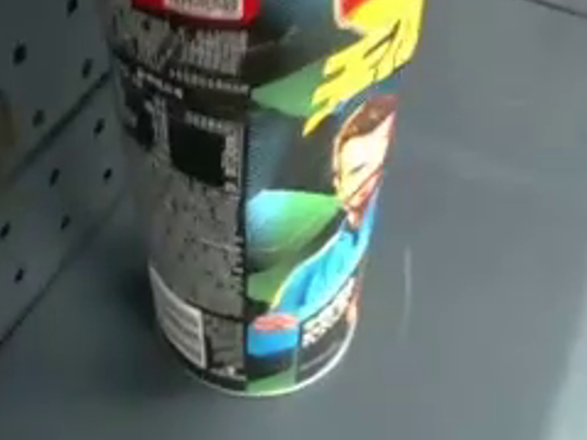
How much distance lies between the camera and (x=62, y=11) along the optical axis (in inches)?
9.02

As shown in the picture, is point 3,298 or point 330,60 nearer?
point 330,60

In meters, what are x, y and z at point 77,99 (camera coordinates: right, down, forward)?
(-0.069, -0.038, 0.252)

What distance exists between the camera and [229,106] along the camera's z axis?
0.159m

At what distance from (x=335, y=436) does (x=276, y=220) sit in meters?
0.083

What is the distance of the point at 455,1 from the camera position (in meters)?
0.374

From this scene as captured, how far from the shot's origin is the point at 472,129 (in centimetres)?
32.4

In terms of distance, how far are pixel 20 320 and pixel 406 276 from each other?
126mm

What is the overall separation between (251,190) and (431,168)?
0.469 ft

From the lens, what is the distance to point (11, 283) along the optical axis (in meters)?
0.249

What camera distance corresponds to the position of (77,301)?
0.846ft

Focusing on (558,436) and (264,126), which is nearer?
(264,126)

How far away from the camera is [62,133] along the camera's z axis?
251mm

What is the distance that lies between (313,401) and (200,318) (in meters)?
0.047

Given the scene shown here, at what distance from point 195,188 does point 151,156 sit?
1.2 centimetres

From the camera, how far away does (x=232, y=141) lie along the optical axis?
16.7 centimetres

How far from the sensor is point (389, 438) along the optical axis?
0.789ft

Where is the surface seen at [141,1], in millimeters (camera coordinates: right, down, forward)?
(-28, -41, 147)

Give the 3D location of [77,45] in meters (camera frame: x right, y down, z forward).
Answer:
(-0.066, -0.054, 0.242)

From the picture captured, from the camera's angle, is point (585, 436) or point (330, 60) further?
point (585, 436)

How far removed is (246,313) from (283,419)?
4.3 centimetres
